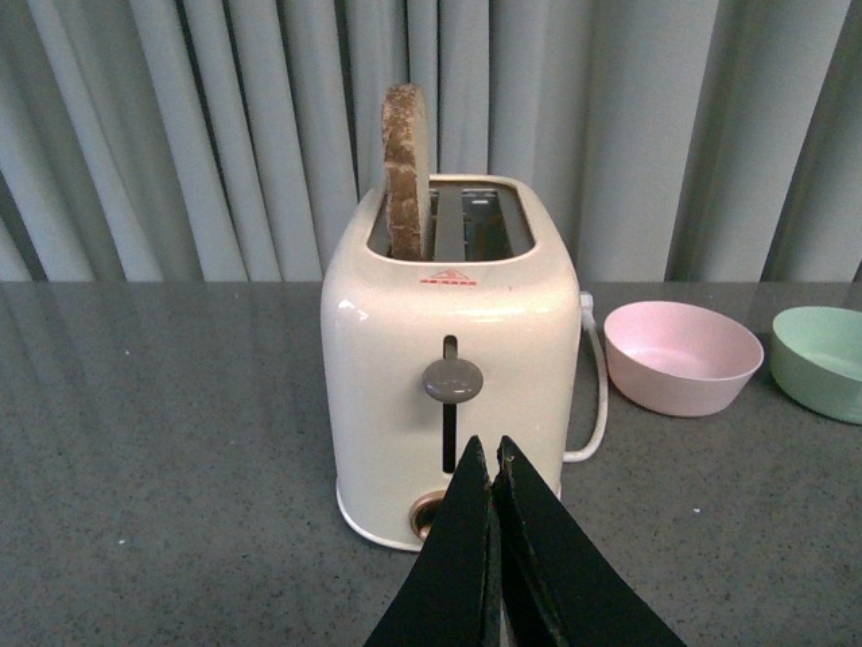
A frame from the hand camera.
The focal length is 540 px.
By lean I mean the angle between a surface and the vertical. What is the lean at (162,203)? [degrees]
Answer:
1
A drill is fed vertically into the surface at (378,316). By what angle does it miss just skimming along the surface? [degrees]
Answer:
34
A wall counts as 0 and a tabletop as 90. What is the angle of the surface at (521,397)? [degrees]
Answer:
2
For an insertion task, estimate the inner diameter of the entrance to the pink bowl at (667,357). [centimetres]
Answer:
11.3
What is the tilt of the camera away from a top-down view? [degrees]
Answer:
61
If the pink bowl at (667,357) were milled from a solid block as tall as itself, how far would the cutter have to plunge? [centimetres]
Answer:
4.1
